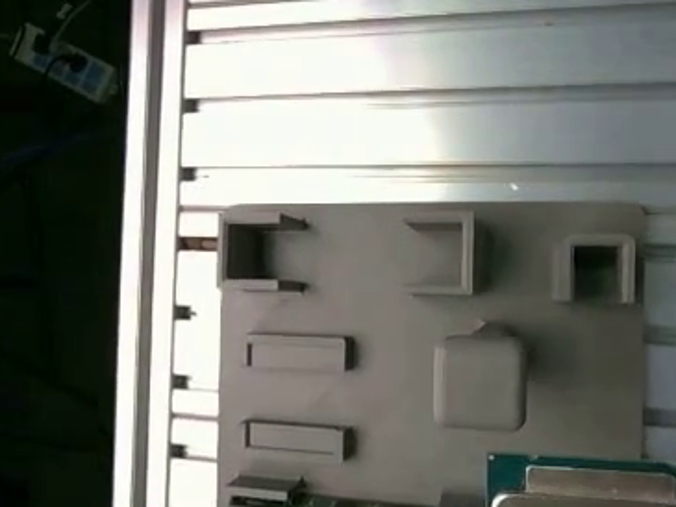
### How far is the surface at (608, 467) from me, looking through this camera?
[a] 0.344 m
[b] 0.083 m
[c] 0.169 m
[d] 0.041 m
c

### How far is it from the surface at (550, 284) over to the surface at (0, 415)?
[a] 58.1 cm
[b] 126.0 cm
b

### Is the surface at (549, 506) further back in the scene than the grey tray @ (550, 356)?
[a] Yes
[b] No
b

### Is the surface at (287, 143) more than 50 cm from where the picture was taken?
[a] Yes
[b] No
b

